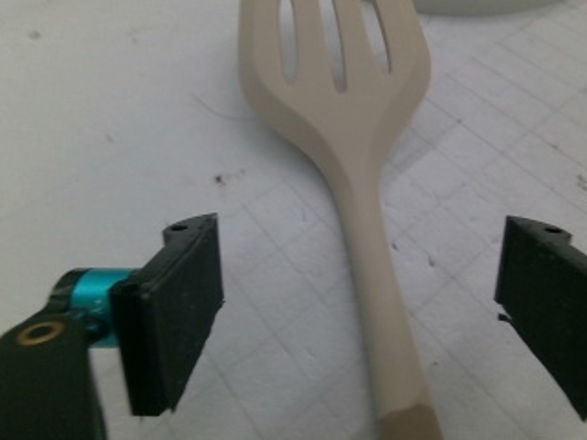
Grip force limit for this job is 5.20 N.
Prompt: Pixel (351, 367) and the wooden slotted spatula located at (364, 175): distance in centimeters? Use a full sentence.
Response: The segment joining pixel (351, 367) and the wooden slotted spatula located at (364, 175) has a length of 6.9 centimetres.

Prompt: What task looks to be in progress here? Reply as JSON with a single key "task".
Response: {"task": "picking up a slotted utensil"}

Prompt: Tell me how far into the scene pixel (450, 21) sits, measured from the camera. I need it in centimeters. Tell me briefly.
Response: The z-distance from the camera to pixel (450, 21) is 20.9 centimetres.

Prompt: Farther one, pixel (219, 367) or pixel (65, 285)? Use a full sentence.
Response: From the camera's viewpoint, the farther of pixel (219, 367) and pixel (65, 285) is pixel (219, 367).

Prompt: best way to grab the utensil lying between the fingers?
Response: Close on the handle from both sides

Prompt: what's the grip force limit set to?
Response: 5.20 N

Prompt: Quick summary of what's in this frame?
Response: A beige slotted utensil lies on a white, grid-marked surface between two black gripper fingers, with part of a pale object at the top edge.

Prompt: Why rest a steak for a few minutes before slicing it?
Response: So it keeps more of its juices

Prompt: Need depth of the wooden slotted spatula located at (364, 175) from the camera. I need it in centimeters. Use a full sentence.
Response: The wooden slotted spatula located at (364, 175) has a depth from the camera of 14.9 centimetres.

